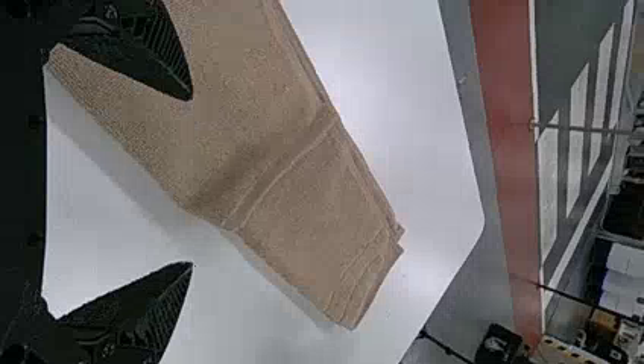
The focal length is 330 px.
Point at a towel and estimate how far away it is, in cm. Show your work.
Position in the image: (246, 150)
Edges: (184, 208), (316, 78)
Size in pixels = √((316 - 184)² + (208 - 78)²) = 185 px
Physical size ≈ 17.8 cm
Depth = focal length × physical size / size in pixels = 330 × 17.8 / 185 = 31.8 cm
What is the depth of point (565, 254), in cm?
516.6
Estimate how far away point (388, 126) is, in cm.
44.3
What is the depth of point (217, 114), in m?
0.28
